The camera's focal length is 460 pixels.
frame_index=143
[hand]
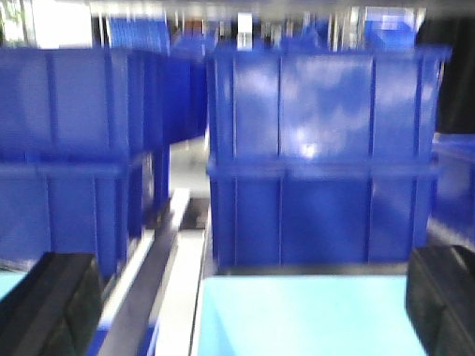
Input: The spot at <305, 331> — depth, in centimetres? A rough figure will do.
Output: 44 centimeters
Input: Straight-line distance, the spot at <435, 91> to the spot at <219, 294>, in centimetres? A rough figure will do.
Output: 44 centimeters
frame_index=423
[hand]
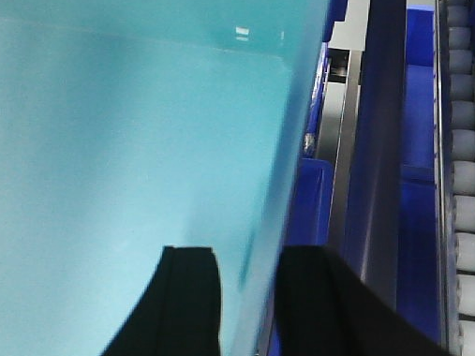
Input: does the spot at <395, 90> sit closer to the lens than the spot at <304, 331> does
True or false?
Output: false
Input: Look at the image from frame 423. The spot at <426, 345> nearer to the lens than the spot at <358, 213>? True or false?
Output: true
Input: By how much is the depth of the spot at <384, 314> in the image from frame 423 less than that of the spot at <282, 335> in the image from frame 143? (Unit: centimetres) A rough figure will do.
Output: 36 centimeters
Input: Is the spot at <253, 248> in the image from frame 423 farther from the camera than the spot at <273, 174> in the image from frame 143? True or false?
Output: false
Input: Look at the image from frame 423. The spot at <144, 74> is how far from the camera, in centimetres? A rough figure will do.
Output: 22 centimeters
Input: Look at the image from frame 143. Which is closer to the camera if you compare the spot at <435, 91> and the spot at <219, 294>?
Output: the spot at <219, 294>
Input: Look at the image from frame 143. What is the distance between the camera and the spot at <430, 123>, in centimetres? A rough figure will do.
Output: 67 centimeters
